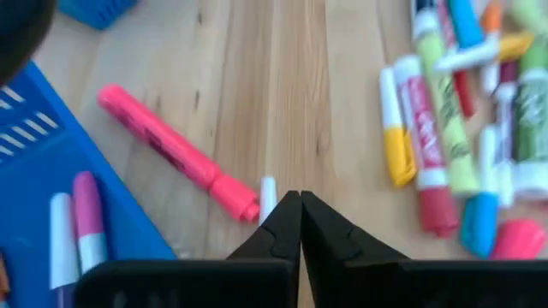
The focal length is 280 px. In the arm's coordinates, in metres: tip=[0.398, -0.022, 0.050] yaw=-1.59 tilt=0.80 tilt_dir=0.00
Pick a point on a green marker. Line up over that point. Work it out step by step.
Green marker: pixel (429, 43)
Going straight down, the gripper lands at: (295, 232)
Gap right in the picture ~ 0.098 m
Gap up in the picture ~ 0.128 m
Picture right, in the arm's axes = (cos(yaw), sin(yaw)) = (cos(-1.59), sin(-1.59)) = (-0.019, -1.000)
Picture up, in the arm's axes = (-sin(yaw), cos(yaw)) = (1.000, -0.019)
Move = gap right * picture right + gap up * picture up = 0.098 * (-0.019, -1.000) + 0.128 * (1.000, -0.019) = (0.126, -0.100) m
New position = tip + move = (0.398, -0.022) + (0.126, -0.100) = (0.524, -0.122) m
Distance to move = sqrt(0.126**2 + (-0.100)**2) = 0.161 m
Lined up to begin with (within 0.02 m)? 0.161 >= 0.02, so no
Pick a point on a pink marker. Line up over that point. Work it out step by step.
Pink marker: pixel (90, 231)
Going straight down, the gripper lands at: (295, 232)
Gap right in the picture ~ -0.110 m
Gap up in the picture ~ -0.003 m
Picture right, in the arm's axes = (cos(yaw), sin(yaw)) = (cos(-1.59), sin(-1.59)) = (-0.019, -1.000)
Picture up, in the arm's axes = (-sin(yaw), cos(yaw)) = (1.000, -0.019)
Move = gap right * picture right + gap up * picture up = -0.110 * (-0.019, -1.000) + (-0.003) * (1.000, -0.019) = (-0.001, 0.110) m
New position = tip + move = (0.398, -0.022) + (-0.001, 0.110) = (0.397, 0.088) m
Distance to move = sqrt((-0.001)**2 + 0.110**2) = 0.110 m
Lined up to begin with (within 0.02 m)? 0.110 >= 0.02, so no
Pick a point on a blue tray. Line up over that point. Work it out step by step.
Blue tray: pixel (46, 155)
Going straight down, the gripper lands at: (295, 232)
Gap right in the picture ~ -0.155 m
Gap up in the picture ~ 0.045 m
Picture right, in the arm's axes = (cos(yaw), sin(yaw)) = (cos(-1.59), sin(-1.59)) = (-0.019, -1.000)
Picture up, in the arm's axes = (-sin(yaw), cos(yaw)) = (1.000, -0.019)
Move = gap right * picture right + gap up * picture up = -0.155 * (-0.019, -1.000) + 0.045 * (1.000, -0.019) = (0.048, 0.154) m
New position = tip + move = (0.398, -0.022) + (0.048, 0.154) = (0.446, 0.132) m
Distance to move = sqrt(0.048**2 + 0.154**2) = 0.161 m
Lined up to begin with (within 0.02 m)? 0.161 >= 0.02, so no
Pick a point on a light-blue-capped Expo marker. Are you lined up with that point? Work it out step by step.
Light-blue-capped Expo marker: pixel (468, 29)
Going straight down, the gripper lands at: (295, 232)
Gap right in the picture ~ 0.132 m
Gap up in the picture ~ 0.145 m
Picture right, in the arm's axes = (cos(yaw), sin(yaw)) = (cos(-1.59), sin(-1.59)) = (-0.019, -1.000)
Picture up, in the arm's axes = (-sin(yaw), cos(yaw)) = (1.000, -0.019)
Move = gap right * picture right + gap up * picture up = 0.132 * (-0.019, -1.000) + 0.145 * (1.000, -0.019) = (0.142, -0.135) m
New position = tip + move = (0.398, -0.022) + (0.142, -0.135) = (0.540, -0.157) m
Distance to move = sqrt(0.142**2 + (-0.135)**2) = 0.196 m
Lined up (within 0.02 m)? 0.196 >= 0.02, so no
